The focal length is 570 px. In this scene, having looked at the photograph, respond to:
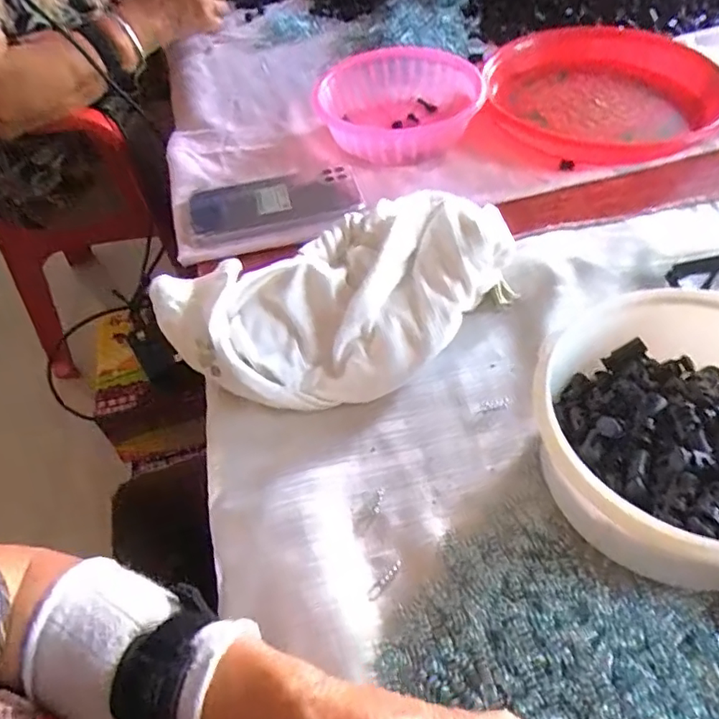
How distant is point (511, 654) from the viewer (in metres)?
0.281

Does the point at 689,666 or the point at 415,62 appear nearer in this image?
the point at 689,666

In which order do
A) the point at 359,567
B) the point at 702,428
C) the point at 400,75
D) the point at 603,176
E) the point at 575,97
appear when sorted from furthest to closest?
the point at 400,75 → the point at 575,97 → the point at 603,176 → the point at 359,567 → the point at 702,428

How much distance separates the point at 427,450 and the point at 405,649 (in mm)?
125

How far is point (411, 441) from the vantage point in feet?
1.263

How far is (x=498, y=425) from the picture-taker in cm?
38.6

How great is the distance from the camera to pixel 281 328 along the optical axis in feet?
1.385

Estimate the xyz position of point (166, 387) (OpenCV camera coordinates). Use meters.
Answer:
(-0.271, 0.040, 0.796)

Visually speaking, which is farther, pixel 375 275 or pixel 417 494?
pixel 375 275

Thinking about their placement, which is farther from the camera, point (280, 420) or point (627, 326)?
point (280, 420)

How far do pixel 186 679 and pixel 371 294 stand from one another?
0.858ft

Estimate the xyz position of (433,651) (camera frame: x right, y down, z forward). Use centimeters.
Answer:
(3.8, 15.0, 29.2)

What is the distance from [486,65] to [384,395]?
486 mm

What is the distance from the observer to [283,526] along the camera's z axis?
34.1 centimetres

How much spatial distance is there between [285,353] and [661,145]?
1.393 feet

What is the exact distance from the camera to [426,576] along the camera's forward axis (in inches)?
12.76

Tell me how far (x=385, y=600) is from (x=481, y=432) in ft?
0.422

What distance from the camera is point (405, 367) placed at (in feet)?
1.329

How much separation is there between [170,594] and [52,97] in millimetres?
769

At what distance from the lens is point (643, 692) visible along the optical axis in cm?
26.1

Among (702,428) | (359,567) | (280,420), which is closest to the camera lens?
(702,428)

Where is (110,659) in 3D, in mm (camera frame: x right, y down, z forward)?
(-110, 133, 250)

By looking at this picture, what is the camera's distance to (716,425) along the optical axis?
0.298 metres
